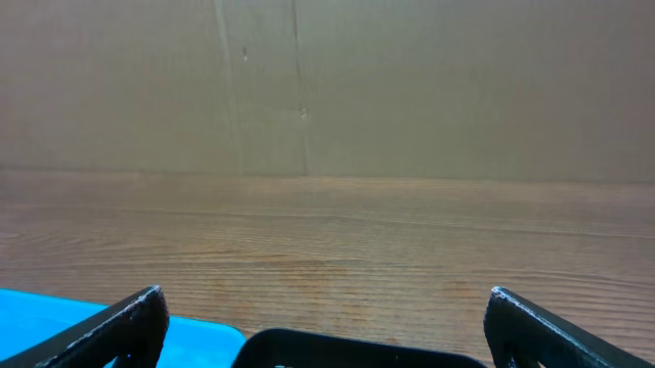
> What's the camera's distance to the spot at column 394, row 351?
0.245 m
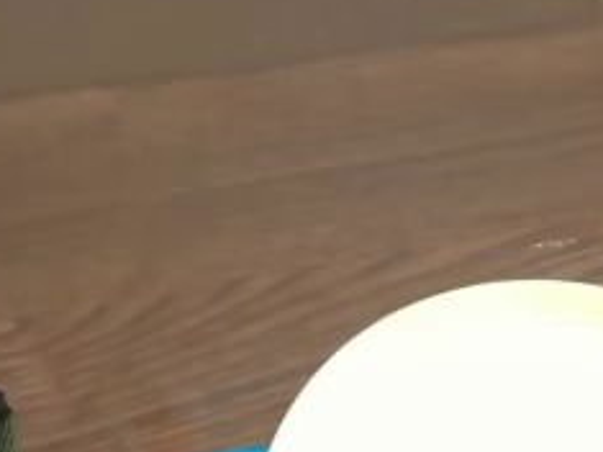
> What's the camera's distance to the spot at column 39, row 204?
0.489 m
